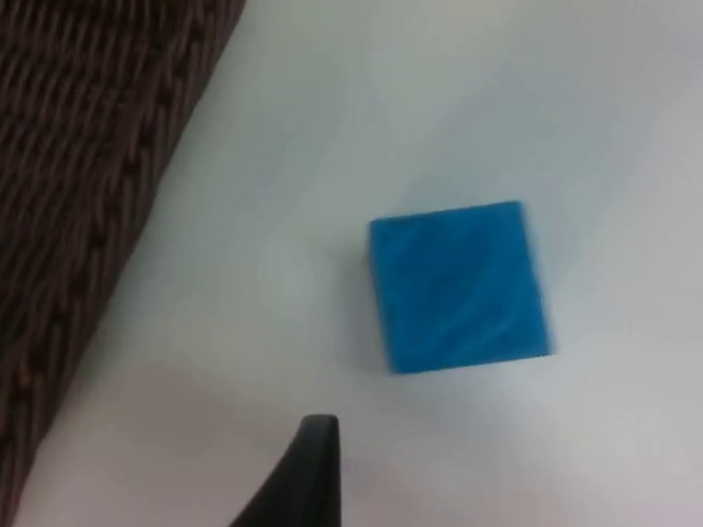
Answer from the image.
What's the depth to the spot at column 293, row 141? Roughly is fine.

260 millimetres

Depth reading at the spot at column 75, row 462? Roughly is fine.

241 millimetres

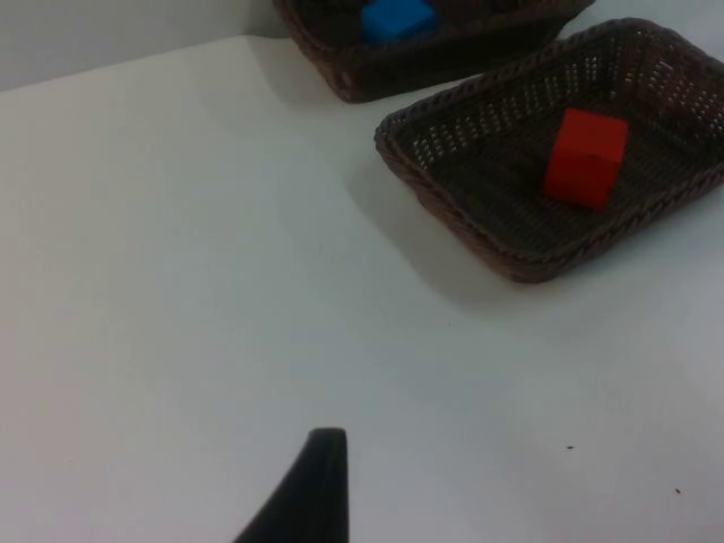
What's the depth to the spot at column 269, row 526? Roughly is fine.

83 millimetres

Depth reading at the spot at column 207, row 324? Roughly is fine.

496 millimetres

